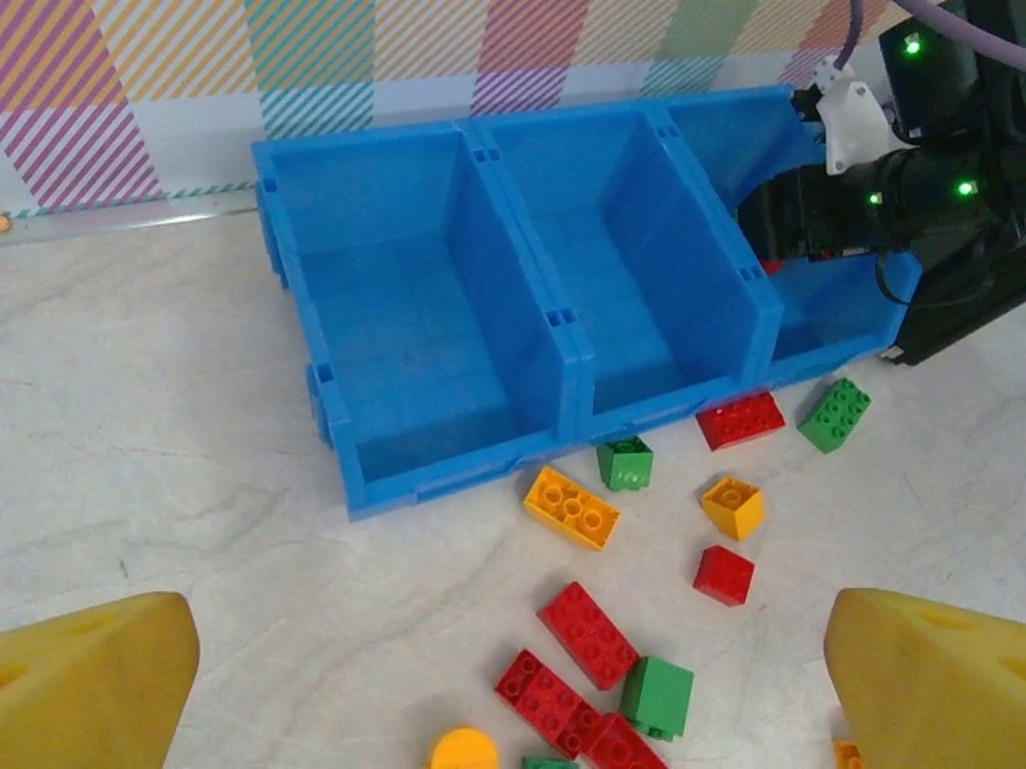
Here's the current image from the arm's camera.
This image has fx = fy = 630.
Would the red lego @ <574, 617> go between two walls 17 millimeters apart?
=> No
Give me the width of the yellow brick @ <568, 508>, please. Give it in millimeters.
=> 35 millimeters
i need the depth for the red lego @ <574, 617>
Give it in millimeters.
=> 411 millimeters
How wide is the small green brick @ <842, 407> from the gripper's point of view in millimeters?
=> 33 millimeters
